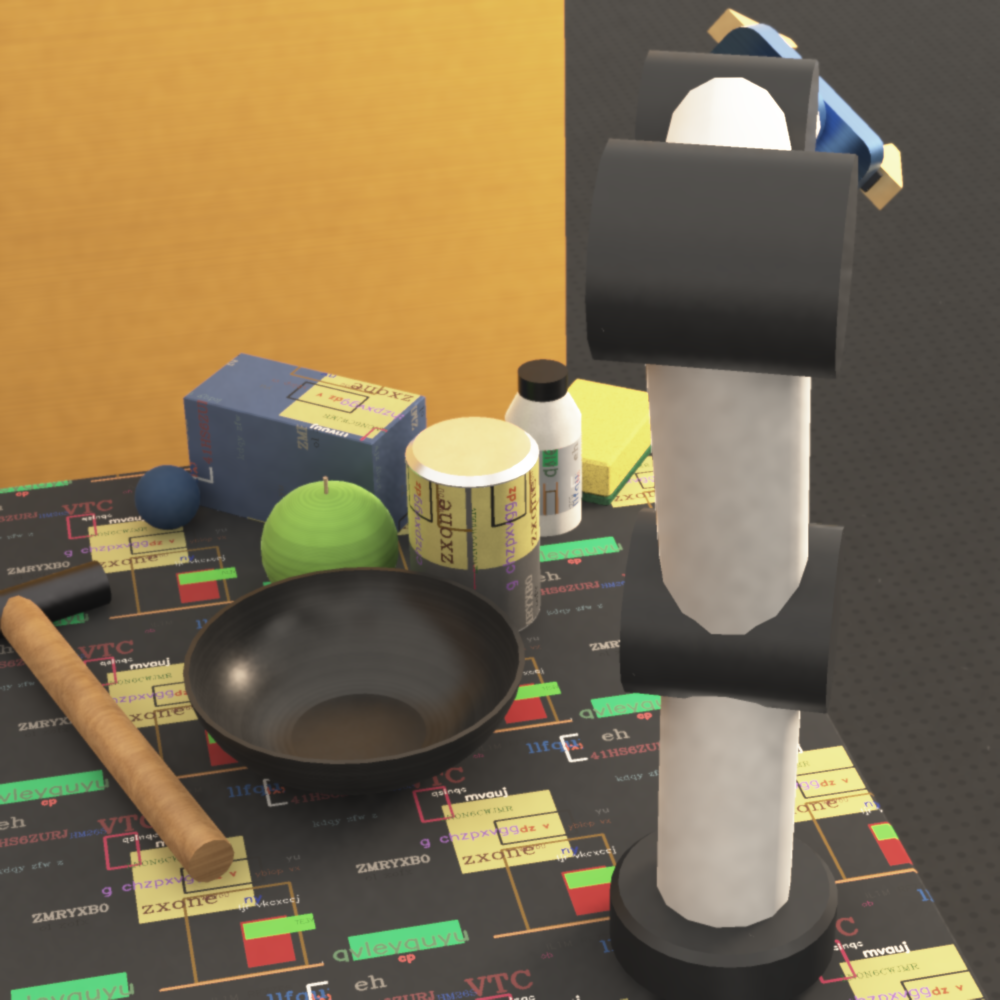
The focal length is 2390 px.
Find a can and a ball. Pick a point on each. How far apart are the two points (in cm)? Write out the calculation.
Can: pixel (477, 510), depth ≈ 130.2 cm
Ball: pixel (167, 497), depth ≈ 143.8 cm
Offset across the image ≈ 18.8 cm
Depth offset = 143.8 - 130.2 = 13.6 cm
Total distance = √(offset across the image² + depth offset²) = √(18.8² + 13.6²) = 23.2 cm
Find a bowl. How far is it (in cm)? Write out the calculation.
Position in the image: (354, 678)
Edges: (184, 681), (520, 681)
Size in the image = 520 - 184 = 336 px
Physical size ≈ 17.5 cm
Distance from the camera = focal length × physical size / size in the image = 2390 × 17.5 / 336 = 124.5 cm
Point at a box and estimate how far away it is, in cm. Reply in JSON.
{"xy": [296, 436], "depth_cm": 142.0}
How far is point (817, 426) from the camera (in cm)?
341.7
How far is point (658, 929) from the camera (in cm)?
109.2
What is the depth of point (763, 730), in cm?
103.7
